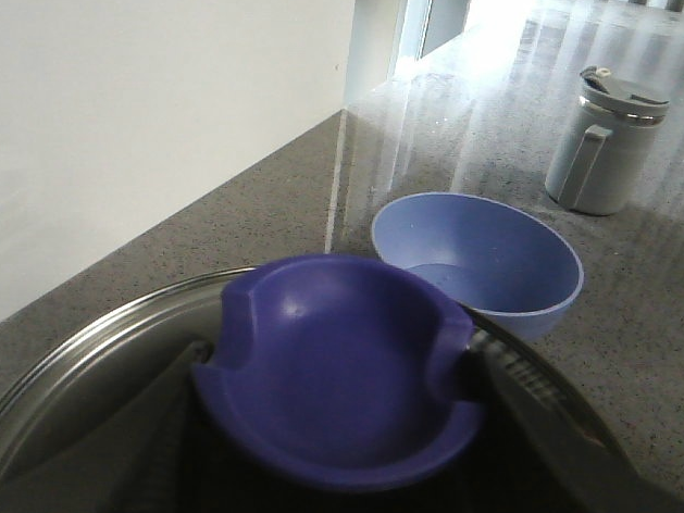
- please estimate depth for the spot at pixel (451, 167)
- 63.1 centimeters.
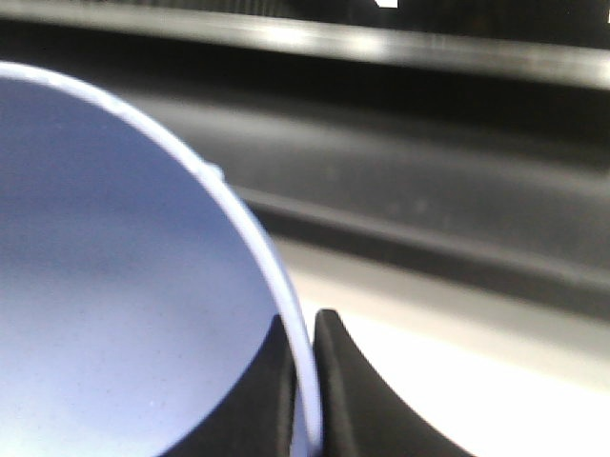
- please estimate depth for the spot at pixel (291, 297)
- 10.2 centimeters.
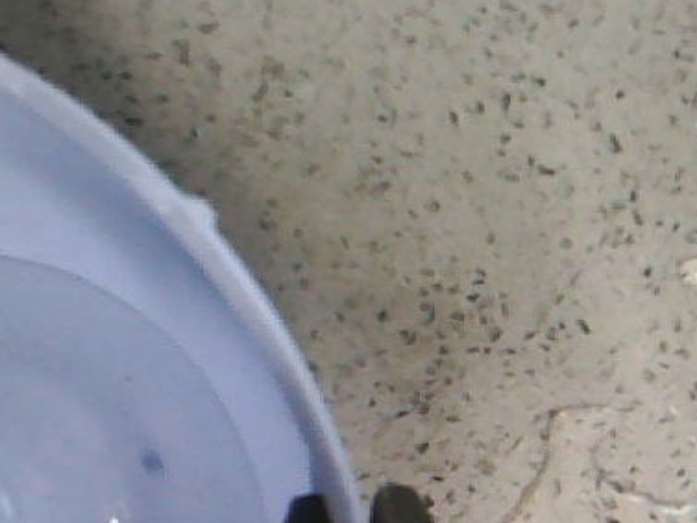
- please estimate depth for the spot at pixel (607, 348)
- 16.2 centimeters.
